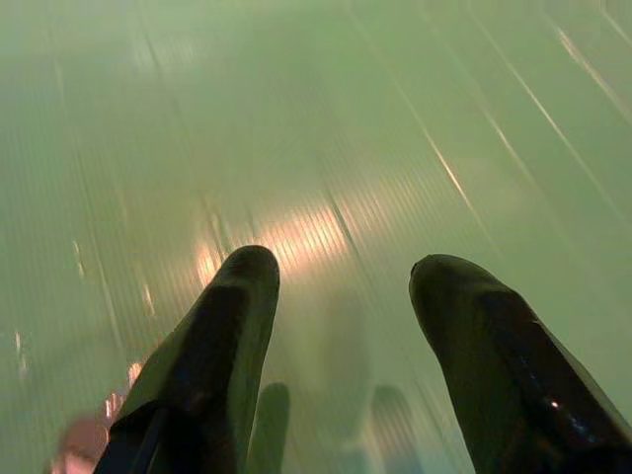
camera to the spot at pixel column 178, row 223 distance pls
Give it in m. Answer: 0.185
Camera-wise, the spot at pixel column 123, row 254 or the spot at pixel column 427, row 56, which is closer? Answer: spot at pixel column 123, row 254
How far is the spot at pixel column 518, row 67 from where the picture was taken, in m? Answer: 0.239
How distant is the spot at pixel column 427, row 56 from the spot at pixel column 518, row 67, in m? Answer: 0.055
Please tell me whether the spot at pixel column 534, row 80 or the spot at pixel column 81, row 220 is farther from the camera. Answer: spot at pixel column 534, row 80
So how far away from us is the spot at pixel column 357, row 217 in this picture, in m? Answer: 0.190
